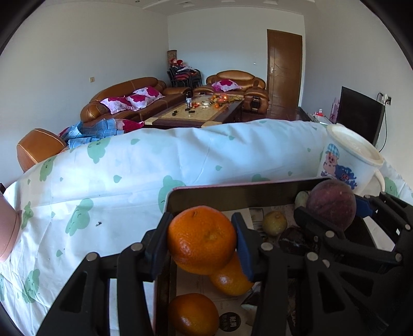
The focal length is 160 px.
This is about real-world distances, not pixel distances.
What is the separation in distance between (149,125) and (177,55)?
135.47 inches

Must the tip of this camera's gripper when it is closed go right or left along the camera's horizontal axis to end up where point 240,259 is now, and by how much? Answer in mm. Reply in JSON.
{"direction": "right", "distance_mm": 23}

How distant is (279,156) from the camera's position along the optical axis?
0.213 metres

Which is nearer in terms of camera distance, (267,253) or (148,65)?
(267,253)

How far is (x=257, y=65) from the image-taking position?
2.985 m

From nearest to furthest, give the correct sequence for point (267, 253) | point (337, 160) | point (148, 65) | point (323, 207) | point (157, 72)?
point (267, 253) < point (323, 207) < point (337, 160) < point (148, 65) < point (157, 72)

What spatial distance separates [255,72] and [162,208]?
415.0 cm

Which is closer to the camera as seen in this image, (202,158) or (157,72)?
(202,158)

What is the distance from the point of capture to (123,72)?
2305 mm

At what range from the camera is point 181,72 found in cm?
318.7

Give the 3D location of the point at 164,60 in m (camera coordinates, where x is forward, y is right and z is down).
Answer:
(3.248, -0.986, -3.046)

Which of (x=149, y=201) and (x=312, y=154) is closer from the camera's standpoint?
(x=149, y=201)

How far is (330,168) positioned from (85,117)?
2.628 metres

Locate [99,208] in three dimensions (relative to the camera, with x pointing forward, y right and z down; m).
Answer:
(0.183, -0.142, 0.044)

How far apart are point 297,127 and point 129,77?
3395 mm

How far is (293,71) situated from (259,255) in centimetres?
439.5

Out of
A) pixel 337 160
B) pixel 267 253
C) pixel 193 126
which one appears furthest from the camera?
pixel 193 126

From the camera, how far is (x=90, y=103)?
1831 mm

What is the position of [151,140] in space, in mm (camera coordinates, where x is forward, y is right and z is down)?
(209, -70, -51)

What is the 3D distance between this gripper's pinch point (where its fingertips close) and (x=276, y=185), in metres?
0.084

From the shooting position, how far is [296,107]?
3304mm

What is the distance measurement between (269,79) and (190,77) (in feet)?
6.478

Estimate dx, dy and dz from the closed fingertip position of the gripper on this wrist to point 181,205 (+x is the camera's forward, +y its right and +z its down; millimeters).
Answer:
(34, -21, -5)

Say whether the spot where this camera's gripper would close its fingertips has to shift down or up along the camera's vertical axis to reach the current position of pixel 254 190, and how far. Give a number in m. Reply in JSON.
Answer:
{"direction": "up", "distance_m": 0.021}

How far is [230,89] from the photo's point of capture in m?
2.819

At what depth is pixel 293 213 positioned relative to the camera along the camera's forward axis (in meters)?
0.168

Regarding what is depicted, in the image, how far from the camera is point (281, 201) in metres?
0.173
